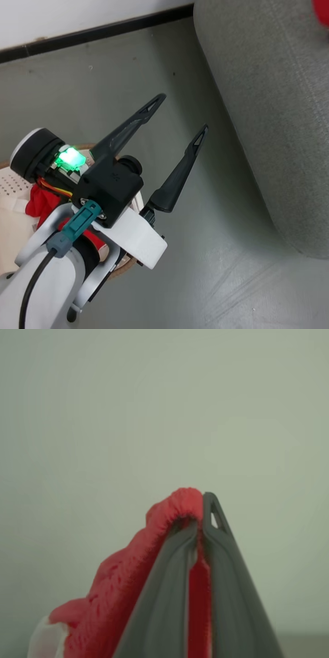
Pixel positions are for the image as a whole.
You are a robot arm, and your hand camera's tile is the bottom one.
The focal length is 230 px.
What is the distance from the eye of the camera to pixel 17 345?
0.313 metres

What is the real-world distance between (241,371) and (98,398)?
0.219 metres

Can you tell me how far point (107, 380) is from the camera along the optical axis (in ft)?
1.096

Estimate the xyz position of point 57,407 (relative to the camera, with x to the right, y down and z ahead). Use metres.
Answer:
(-0.152, -0.124, 0.338)

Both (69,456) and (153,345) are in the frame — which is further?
(69,456)

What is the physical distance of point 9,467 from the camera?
36.2cm

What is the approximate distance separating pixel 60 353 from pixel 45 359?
22mm

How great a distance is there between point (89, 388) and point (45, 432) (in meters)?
0.091

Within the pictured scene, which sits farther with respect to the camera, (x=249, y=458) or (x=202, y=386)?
(x=249, y=458)

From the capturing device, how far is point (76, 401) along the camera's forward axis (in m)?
0.338

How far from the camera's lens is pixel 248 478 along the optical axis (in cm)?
40.2

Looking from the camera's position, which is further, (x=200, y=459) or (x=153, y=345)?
(x=200, y=459)

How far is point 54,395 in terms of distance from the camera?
334 mm

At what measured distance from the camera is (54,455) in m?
0.357

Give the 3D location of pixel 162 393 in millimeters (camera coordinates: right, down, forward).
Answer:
(-2, -152, 342)

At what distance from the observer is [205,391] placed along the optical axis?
13.42 inches

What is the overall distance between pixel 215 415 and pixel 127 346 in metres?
0.161
